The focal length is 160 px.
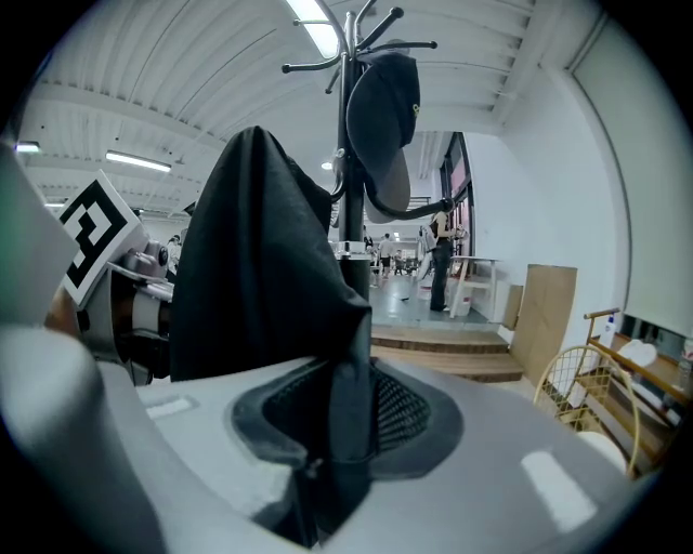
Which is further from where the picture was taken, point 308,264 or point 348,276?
point 348,276

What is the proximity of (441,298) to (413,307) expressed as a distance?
42.4cm

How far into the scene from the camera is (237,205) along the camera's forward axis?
103 millimetres

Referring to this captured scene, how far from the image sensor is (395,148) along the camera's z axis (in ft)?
0.515

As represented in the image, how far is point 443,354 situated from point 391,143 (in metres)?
1.761

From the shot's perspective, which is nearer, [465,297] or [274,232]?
[274,232]

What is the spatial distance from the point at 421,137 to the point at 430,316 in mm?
5121

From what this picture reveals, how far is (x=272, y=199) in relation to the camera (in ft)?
0.344

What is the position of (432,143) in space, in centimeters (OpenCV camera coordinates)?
(259.2, -405.1, 384.3)

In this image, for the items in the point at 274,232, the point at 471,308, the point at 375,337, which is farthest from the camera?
the point at 471,308

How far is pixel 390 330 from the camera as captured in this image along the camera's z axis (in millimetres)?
1742

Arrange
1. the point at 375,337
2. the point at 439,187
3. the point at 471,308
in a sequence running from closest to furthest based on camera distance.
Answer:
the point at 375,337, the point at 471,308, the point at 439,187

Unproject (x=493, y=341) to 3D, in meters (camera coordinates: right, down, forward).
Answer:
(1.525, 0.685, 1.310)

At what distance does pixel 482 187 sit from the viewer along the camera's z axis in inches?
80.42

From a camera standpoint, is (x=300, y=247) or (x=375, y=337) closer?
(x=300, y=247)

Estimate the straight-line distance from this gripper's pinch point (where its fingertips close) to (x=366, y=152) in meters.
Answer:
0.182

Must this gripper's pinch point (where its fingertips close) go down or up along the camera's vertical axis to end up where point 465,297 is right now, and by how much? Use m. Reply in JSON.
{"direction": "down", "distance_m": 0.211}

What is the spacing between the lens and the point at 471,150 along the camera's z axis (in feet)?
6.907

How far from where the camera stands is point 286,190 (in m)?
0.107

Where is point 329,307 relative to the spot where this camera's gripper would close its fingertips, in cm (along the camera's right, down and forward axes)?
(-0.5, -3.1, 0.3)

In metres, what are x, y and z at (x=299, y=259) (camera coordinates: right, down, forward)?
(-0.032, -0.011, 0.108)

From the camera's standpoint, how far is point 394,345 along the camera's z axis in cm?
156.1

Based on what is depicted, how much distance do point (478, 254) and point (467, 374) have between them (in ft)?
7.126

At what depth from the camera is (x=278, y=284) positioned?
10.9 centimetres

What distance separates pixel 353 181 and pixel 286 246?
0.401 feet

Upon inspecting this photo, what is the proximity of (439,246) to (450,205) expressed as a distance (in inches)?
84.08

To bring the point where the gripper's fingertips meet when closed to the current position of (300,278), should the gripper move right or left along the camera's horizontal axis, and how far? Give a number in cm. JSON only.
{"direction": "left", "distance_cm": 2.5}
